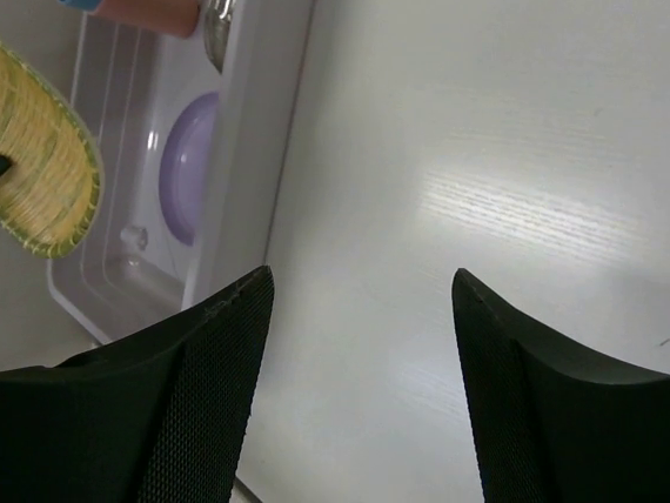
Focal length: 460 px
(1) If we only count the gripper's forward direction, how far is the yellow woven tray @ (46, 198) from the fingertips?
Solution: 18.5 cm
(2) Is the yellow woven tray found on the right side of the jaws from the camera's view? Write 1 for yes and 0 for no.
Solution: 0
